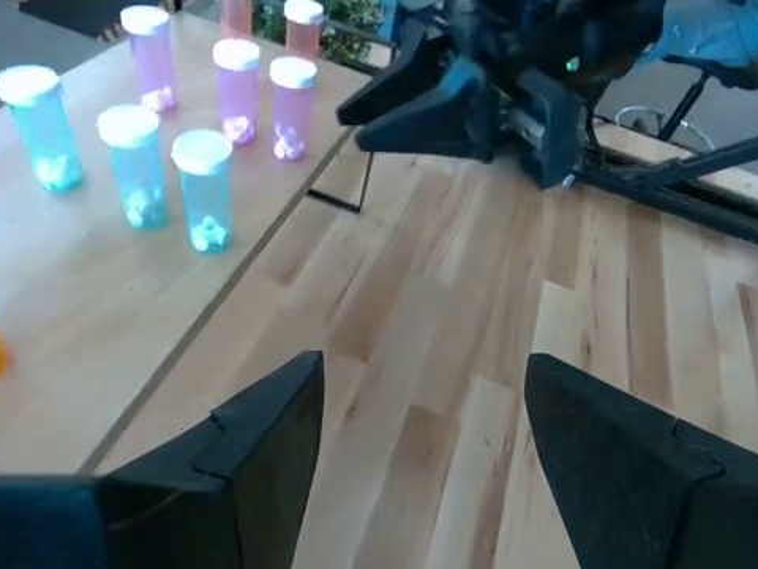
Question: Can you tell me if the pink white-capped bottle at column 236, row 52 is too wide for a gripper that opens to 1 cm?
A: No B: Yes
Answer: B: Yes

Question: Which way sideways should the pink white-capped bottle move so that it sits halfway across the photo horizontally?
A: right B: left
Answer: A: right

